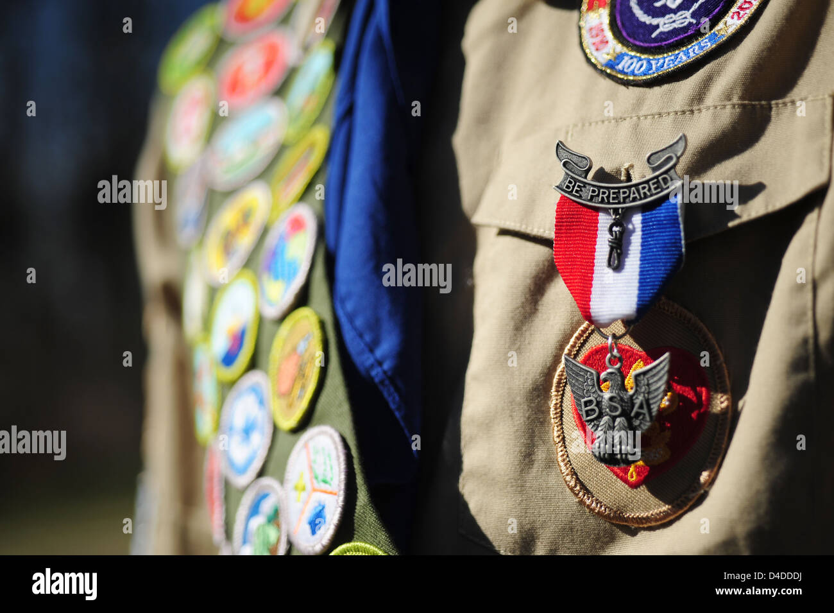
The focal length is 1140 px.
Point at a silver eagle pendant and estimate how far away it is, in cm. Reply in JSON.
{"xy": [617, 404], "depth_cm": 31.0}
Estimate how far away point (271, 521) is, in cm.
38.8
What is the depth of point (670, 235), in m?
0.308
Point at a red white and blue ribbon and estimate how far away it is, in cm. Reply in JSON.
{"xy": [636, 265], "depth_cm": 31.3}
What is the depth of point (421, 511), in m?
0.362
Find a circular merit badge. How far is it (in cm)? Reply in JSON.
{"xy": [669, 427], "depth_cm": 31.3}
